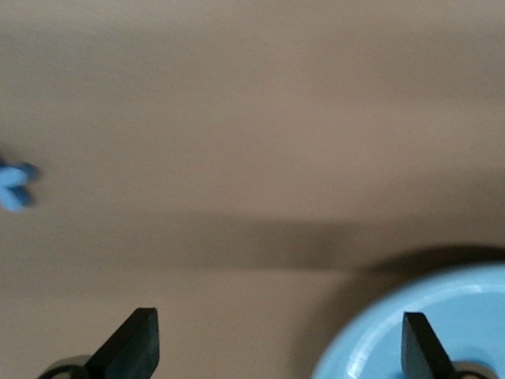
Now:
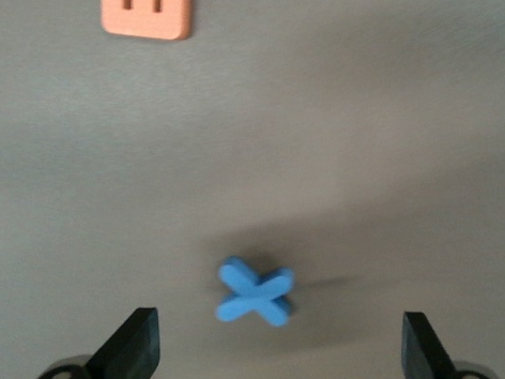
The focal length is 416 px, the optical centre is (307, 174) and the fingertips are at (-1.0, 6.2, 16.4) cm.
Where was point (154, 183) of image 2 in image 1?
out of view
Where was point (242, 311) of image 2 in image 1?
out of view
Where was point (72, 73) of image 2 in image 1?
out of view
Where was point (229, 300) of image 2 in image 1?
out of view
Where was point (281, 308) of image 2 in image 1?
[17, 197]
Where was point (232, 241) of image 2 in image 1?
out of view
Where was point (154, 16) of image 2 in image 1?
out of view
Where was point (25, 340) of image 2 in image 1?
out of view
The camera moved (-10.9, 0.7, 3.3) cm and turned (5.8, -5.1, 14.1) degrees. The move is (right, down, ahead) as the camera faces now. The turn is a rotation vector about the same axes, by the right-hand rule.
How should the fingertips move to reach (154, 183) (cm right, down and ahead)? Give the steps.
In image 1: out of view, so can't triangulate
Depth by eye ≈ 18.4 cm
Right of the camera = (x - centre x) * depth / focal length = (154 - 307) * 18.4 / 416 = -6.8 cm
Down from the camera = (y - centre y) * depth / focal length = (183 - 174) * 18.4 / 416 = 0.4 cm
Offset = (right, down, depth) - fingertips = (-6.8, 0.4, 18.4) - (-1.0, 6.2, 16.4) = (-5.8, -5.8, 2.0) cm
Between the fingers? no
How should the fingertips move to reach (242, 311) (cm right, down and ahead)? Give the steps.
In image 1: out of view, so can't triangulate
Depth by eye ≈ 18.8 cm
Right of the camera = (x - centre x) * depth / focal length = (242 - 307) * 18.8 / 416 = -2.9 cm
Down from the camera = (y - centre y) * depth / focal length = (311 - 174) * 18.8 / 416 = 6.2 cm
Offset = (right, down, depth) - fingertips = (-2.9, 6.2, 18.8) - (-1.0, 6.2, 16.4) = (-1.9, 0.0, 2.4) cm
Between the fingers? no
